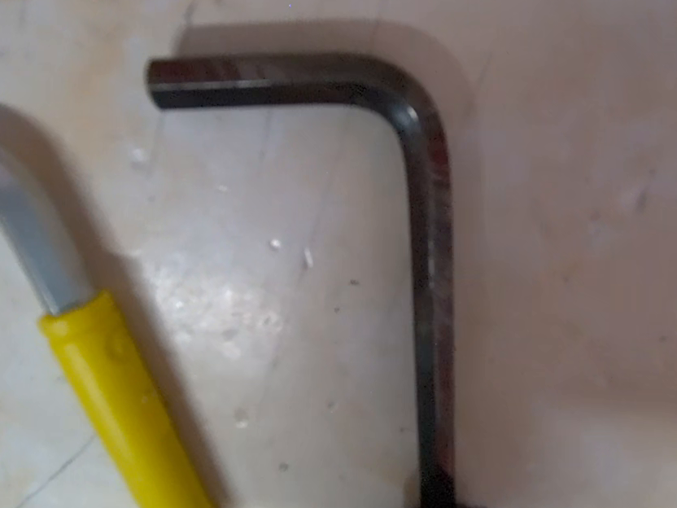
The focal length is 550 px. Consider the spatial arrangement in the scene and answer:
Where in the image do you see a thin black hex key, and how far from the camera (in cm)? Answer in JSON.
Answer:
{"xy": [428, 238], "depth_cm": 7.8}

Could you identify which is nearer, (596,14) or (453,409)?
(596,14)

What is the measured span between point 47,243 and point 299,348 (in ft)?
0.124

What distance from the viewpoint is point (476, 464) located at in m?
0.094

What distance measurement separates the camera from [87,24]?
7.7cm

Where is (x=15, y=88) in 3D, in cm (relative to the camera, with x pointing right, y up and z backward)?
(-4.2, 2.1, -8.1)

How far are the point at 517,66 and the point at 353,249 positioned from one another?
34 millimetres

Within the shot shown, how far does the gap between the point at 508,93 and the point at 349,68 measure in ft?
0.071

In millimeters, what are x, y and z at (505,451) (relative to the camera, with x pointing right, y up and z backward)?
(30, -32, -92)

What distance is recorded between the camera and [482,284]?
8.2cm

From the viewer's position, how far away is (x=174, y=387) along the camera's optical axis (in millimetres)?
95

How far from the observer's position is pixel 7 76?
81 mm

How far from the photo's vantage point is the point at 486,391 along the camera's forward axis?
88 millimetres

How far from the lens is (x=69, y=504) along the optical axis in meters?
0.107

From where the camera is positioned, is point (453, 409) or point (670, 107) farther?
point (453, 409)

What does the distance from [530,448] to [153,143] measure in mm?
75

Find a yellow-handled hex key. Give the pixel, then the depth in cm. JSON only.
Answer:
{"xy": [154, 440], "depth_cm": 9.3}

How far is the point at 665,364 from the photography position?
0.083m

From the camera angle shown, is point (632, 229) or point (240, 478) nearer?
point (632, 229)
